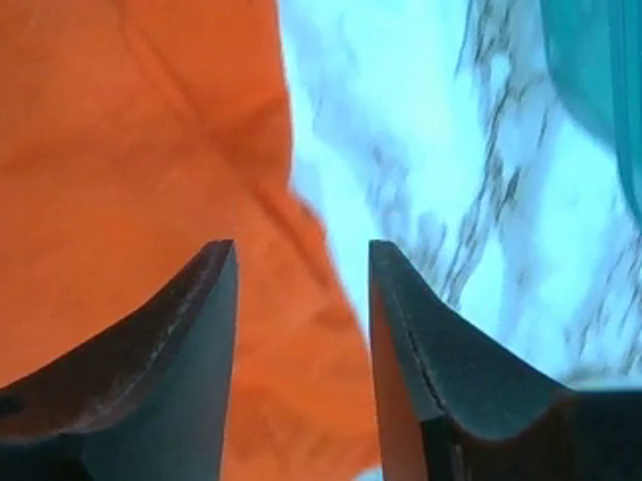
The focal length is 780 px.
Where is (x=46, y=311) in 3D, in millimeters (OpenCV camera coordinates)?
(-82, 21, 236)

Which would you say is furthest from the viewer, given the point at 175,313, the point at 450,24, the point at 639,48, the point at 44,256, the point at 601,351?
the point at 601,351

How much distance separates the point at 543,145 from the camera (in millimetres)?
309

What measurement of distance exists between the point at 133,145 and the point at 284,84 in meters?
0.05

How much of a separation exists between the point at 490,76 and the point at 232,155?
10.4 cm

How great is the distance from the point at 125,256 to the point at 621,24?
0.19m

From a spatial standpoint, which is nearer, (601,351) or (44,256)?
(44,256)

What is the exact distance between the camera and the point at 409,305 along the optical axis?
0.360 feet

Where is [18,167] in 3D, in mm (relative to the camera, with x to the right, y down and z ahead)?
(-83, -20, 213)

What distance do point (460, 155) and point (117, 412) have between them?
23.5 cm

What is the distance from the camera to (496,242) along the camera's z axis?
1.061 ft

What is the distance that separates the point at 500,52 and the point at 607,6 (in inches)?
1.63

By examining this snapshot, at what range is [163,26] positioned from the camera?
21.2 centimetres

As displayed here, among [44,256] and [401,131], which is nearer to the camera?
[44,256]

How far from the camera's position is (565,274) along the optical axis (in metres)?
0.35

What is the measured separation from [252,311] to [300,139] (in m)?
0.06

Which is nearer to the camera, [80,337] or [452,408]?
[452,408]

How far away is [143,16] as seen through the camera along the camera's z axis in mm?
208

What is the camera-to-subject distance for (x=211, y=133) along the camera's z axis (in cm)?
23.3

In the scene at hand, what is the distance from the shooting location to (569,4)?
0.877 feet

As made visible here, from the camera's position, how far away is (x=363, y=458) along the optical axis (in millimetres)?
322

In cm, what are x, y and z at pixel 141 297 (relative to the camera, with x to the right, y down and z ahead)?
(-5.6, 1.7, 24.7)

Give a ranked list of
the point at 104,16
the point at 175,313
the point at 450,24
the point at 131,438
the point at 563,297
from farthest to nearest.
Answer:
the point at 563,297
the point at 450,24
the point at 104,16
the point at 175,313
the point at 131,438
